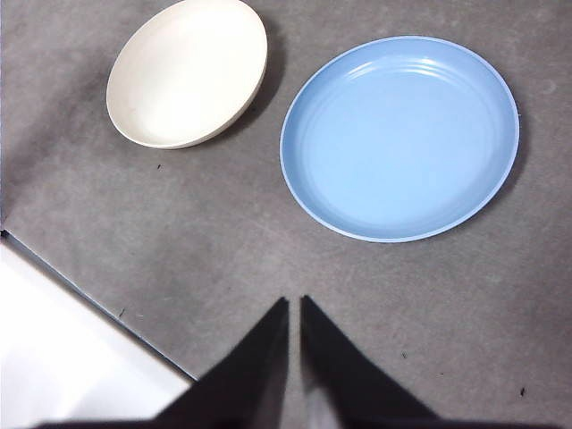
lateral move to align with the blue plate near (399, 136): Right by 9.7 cm
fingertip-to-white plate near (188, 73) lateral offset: Left by 12.3 cm
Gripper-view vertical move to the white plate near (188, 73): Up
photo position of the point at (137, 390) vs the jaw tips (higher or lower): Lower
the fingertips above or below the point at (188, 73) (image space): Below
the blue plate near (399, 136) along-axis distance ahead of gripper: 26.5 cm
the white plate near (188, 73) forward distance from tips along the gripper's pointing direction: 39.8 cm
